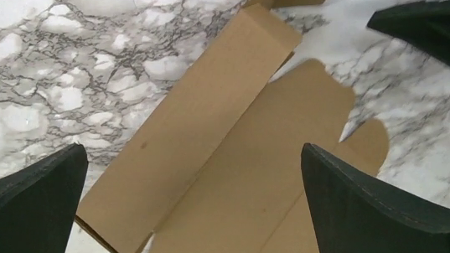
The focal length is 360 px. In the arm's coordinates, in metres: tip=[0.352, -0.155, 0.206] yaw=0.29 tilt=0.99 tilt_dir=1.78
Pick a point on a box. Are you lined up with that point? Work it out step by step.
Box: at (161, 180)
Spot straight below the gripper: (181, 149)
Error right in the picture ≈ -0.012 m
Error up in the picture ≈ -0.020 m
Picture right, in the arm's axes = (cos(yaw), sin(yaw)) = (cos(0.29), sin(0.29)) = (0.958, 0.286)
Picture up, in the arm's axes = (-sin(yaw), cos(yaw)) = (-0.286, 0.958)
Move = error right × picture right + error up × picture up = -0.012 × (0.958, 0.286) + (-0.020) × (-0.286, 0.958) = (-0.006, -0.023) m
New position = tip + move = (0.352, -0.155) + (-0.006, -0.023) = (0.346, -0.178) m
Length of the move = √((-0.006)² + (-0.023)²) = 0.024 m
Lined up (within 0.02 m)? 0.024 ≥ 0.02, so no
